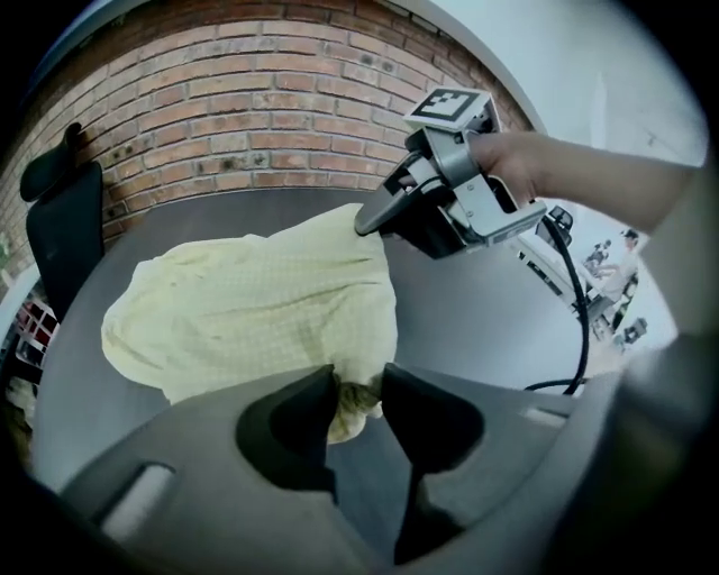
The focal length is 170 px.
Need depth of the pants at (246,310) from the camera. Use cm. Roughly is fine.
Roughly 14 cm
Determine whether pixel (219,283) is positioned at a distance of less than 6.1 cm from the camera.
No
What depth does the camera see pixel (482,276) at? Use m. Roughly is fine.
Roughly 0.32 m
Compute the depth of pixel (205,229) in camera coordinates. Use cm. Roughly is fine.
Roughly 27 cm
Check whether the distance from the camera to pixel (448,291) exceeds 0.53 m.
No
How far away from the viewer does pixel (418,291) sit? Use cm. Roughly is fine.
Roughly 24 cm
